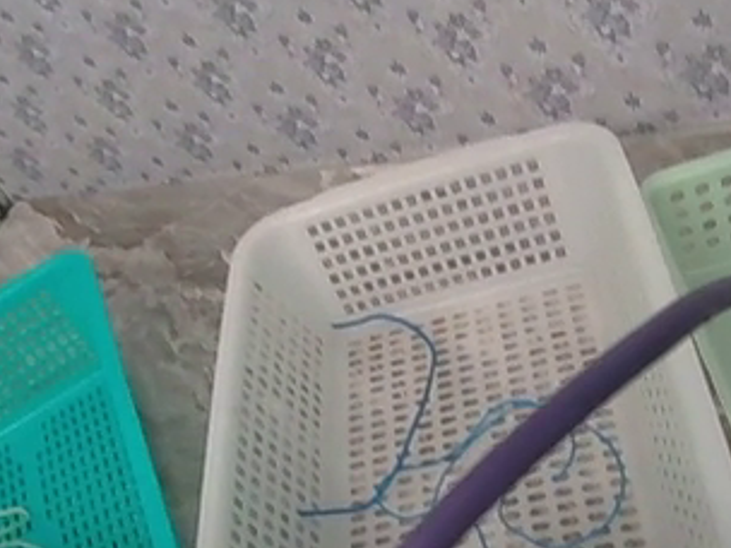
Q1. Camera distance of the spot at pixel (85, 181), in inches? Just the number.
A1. 39.3

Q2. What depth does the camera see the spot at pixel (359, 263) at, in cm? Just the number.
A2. 66.2

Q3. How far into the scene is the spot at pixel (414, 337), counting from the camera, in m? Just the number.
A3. 0.671

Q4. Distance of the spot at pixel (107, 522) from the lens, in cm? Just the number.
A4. 66.1

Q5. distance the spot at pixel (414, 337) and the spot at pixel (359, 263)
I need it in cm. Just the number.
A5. 6.6

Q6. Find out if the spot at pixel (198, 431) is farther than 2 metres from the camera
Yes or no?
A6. no

